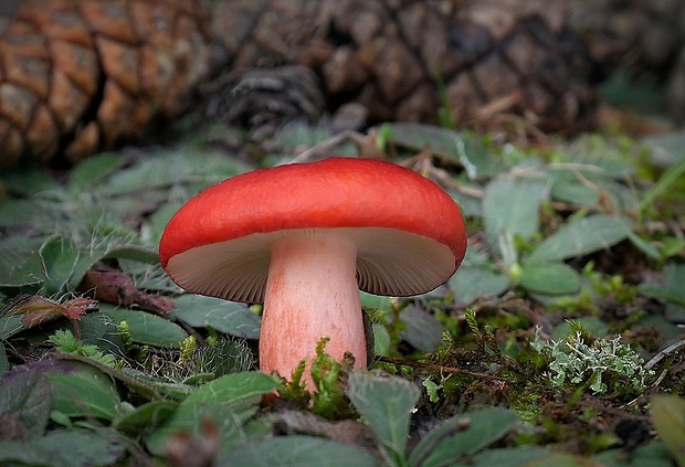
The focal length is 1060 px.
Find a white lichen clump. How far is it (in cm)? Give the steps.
Location: (596, 364)
Opposite edges: (545, 350), (652, 373)
Size in pixels = sqrt((652 - 545)^2 + (373 - 350)^2) = 109 px
Physical size: about 2.2 cm
Distance from the camera = focal length * physical size / size in pixels = 1060 * 2.2 / 109 = 21.4 cm
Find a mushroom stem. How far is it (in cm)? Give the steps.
Location: (311, 303)
Opposite edges: (307, 388), (322, 232)
Size in pixels = sqrt((322 - 307)^2 + (388 - 232)^2) = 157 px
Physical size: about 3.2 cm
Distance from the camera = focal length * physical size / size in pixels = 1060 * 3.2 / 157 = 21.6 cm
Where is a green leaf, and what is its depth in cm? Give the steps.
Location: (217, 409)
Opposite edges: (146, 444), (274, 380)
Size in pixels = sqrt((274 - 146)^2 + (444 - 380)^2) = 143 px
Physical size: about 2.6 cm
Distance from the camera = focal length * physical size / size in pixels = 1060 * 2.6 / 143 = 19.3 cm
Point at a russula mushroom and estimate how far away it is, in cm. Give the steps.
Location: (314, 248)
Opposite edges: (161, 264), (464, 233)
Size in pixels = sqrt((464 - 161)^2 + (264 - 233)^2) = 305 px
Physical size: about 6.1 cm
Distance from the camera = focal length * physical size / size in pixels = 1060 * 6.1 / 305 = 21.2 cm
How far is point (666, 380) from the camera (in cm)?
21.5
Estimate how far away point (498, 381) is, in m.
0.21
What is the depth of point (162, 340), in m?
0.22
